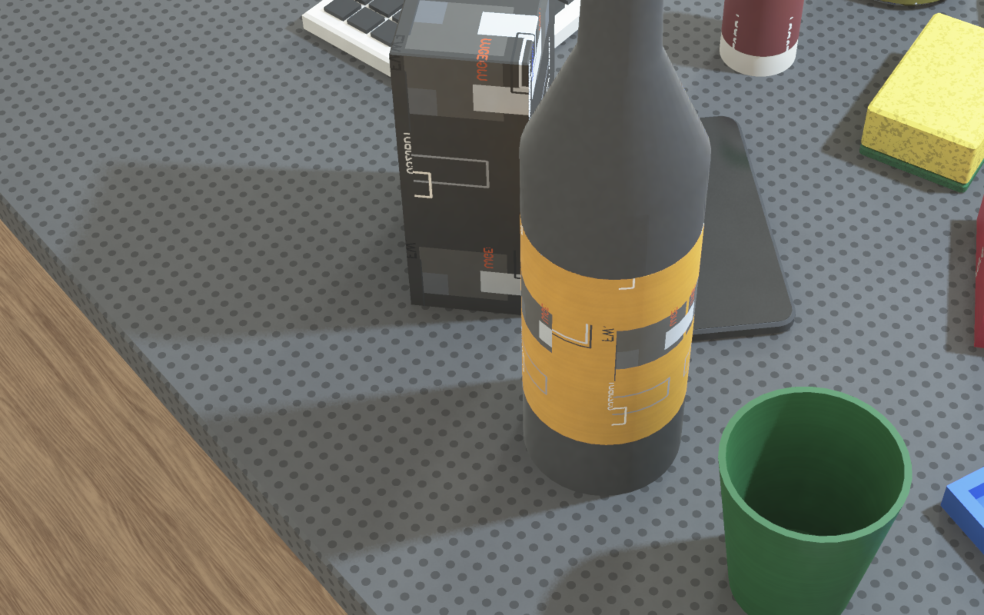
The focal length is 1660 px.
* **measured depth of the sponge at pixel (x=932, y=107):** 89 centimeters
* **the cup at pixel (x=809, y=490) depth:** 73 centimeters
* **the box at pixel (x=467, y=142) distance to camera:** 76 centimeters
* **the sponge at pixel (x=932, y=107) / the cup at pixel (x=809, y=490) distance:** 26 centimeters
* **camera depth of point (x=390, y=179):** 91 centimeters
* **sensor-to-point (x=511, y=354) distance:** 83 centimeters
* **distance camera to point (x=676, y=197):** 64 centimeters
